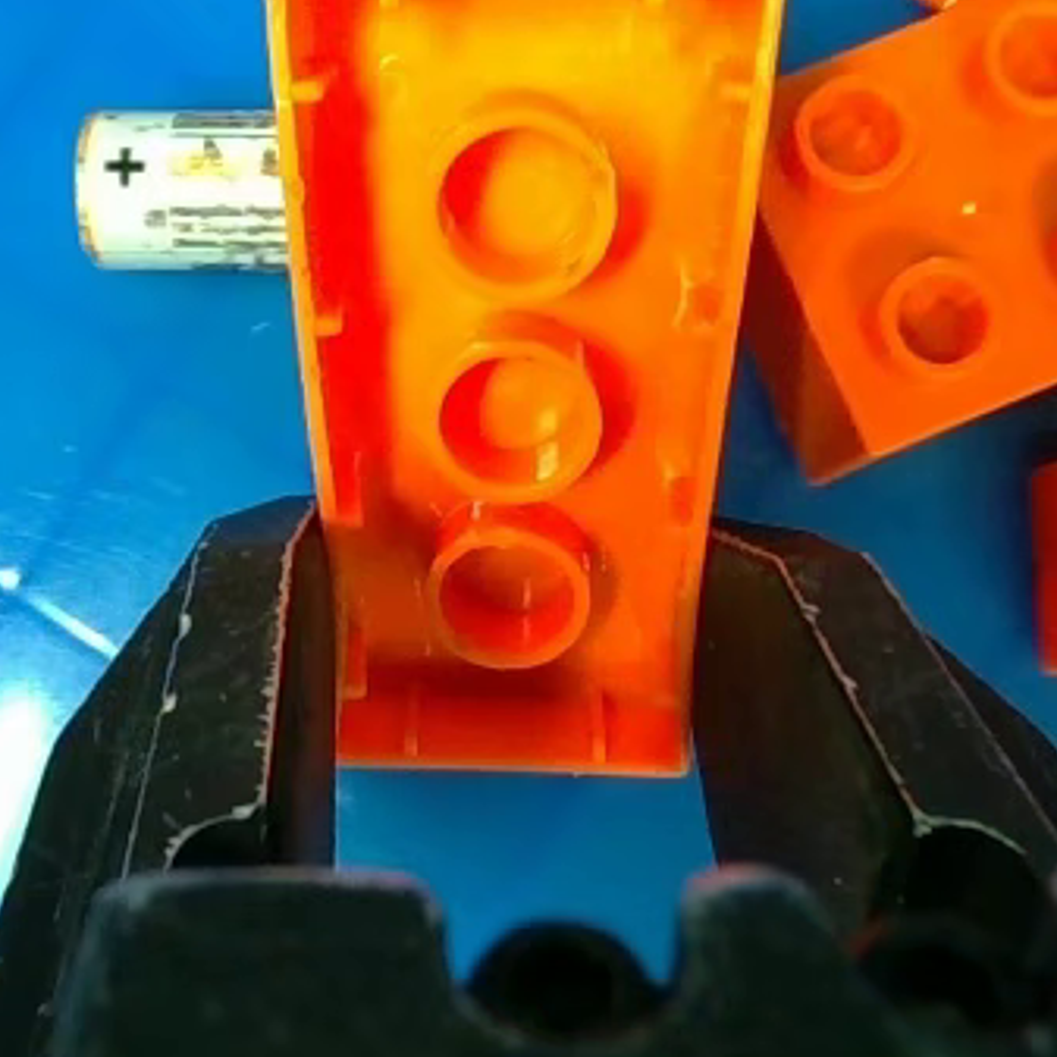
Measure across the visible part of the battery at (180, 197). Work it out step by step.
True size ≈ 1.4 cm
Endpoints: (180, 111), (180, 271)
Apparent size = 271 - 111 = 160 px
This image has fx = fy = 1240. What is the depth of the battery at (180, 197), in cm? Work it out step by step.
Distance = focal length * true size / apparent size = 1240 * 1.4 / 160 = 10.8 cm
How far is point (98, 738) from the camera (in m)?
0.07
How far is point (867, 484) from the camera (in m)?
0.11
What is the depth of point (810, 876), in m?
0.08
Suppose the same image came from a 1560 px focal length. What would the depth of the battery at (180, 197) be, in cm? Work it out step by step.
Distance = focal length * true size / apparent size = 1560 * 1.4 / 160 = 13.7 cm
